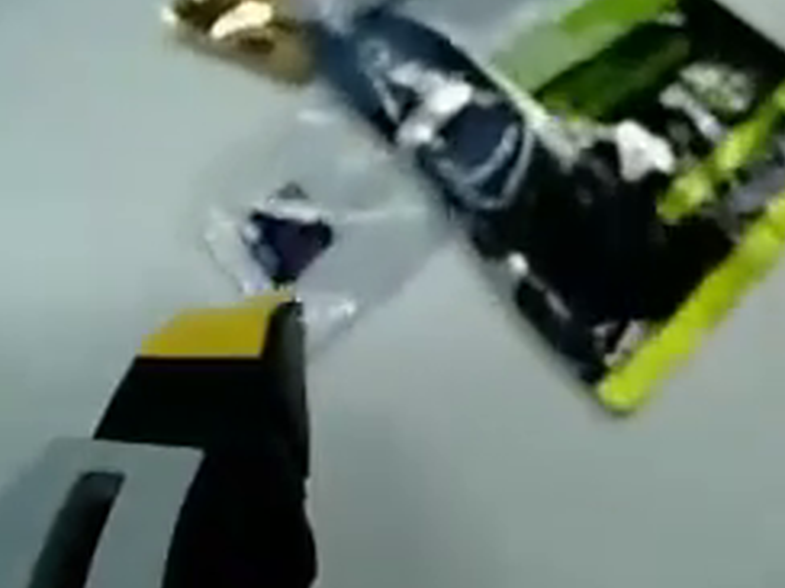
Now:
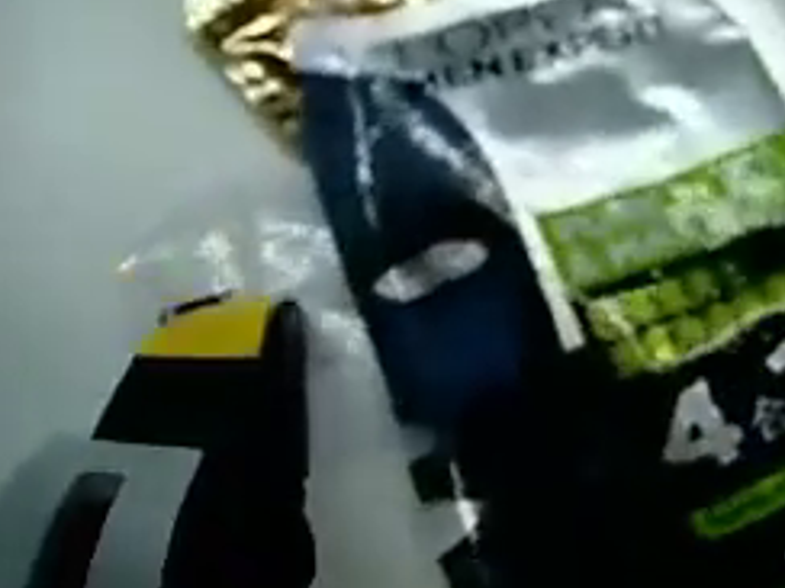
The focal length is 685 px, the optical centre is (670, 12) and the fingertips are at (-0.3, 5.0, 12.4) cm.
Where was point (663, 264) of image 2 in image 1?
[578, 66]
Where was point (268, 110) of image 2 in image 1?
[263, 62]
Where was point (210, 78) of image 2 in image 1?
[203, 58]
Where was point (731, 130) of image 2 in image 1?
out of view
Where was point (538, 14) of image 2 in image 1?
out of view
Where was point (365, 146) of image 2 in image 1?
[358, 52]
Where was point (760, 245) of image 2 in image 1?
[634, 41]
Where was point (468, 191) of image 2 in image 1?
[441, 57]
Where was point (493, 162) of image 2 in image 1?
[449, 37]
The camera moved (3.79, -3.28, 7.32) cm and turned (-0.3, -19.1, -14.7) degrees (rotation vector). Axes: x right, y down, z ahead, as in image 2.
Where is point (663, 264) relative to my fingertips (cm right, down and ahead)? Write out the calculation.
Match in image 1: (578, 66)
Lens distortion: small
Corrected for the turn = (578, 66) rotated by (0.3, 19.1, 14.7) degrees = (796, 67)
Disparity in y = 67 - 264 = -197 px
Pixels from centre = 67 - 12 = 55 px
Depth = (focal length × move down - pixels from centre × move ahead) / disparity = (685 × (-3.28) - 55 × 7.32) / (-197) = (-2246.8 - 402.6) / (-197) = -2649.4 / (-197) = 13.4 cm
Right of the camera ≈ -0.1 cm
Down from the camera ≈ 5.2 cm
From the fingertips = (right, down, depth) - fingertips = (-0.1, 5.2, 13.4) - (-0.3, 5.0, 12.4) = (0.2, 0.2, 1.0) cm
Between the fingers? maybe
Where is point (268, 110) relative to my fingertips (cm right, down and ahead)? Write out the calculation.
Match in image 1: (263, 62)
Lens distortion: large, but it mostly cancels out here
Corrected for the turn = (263, 62) rotated by (0.3, 19.1, 14.7) degrees = (528, -13)
Disparity in x = 528 - 268 = 260 px
Pixels from centre = 528 - 670 = -142 px
Depth = (focal length × move right - pixels from centre × move ahead) / disparity = (685 × 3.79 - (-142) × 7.32) / 260 = (2596.15 - (-1039.44)) / 260 = 3635.59 / 260 = 14.0 cm
Right of the camera ≈ -9.5 cm
Down from the camera ≈ 2.3 cm
From the fingertips = (right, down, depth) - fingertips = (-9.5, 2.3, 14.0) - (-0.3, 5.0, 12.4) = (-9.2, -2.7, 1.6) cm
Between the fingers? no
